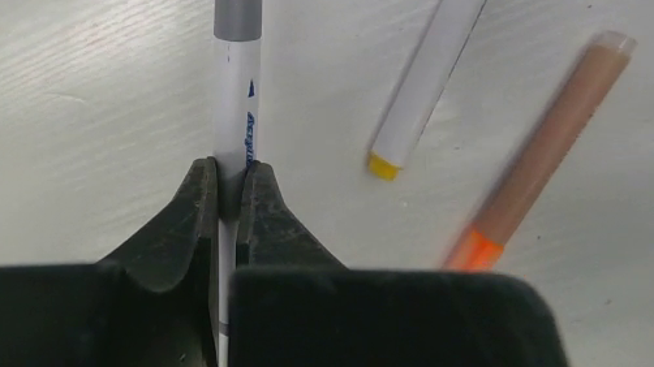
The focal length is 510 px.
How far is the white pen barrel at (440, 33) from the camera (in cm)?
16.6
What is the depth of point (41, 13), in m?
0.176
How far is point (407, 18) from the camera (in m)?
0.169
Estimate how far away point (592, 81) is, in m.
0.168
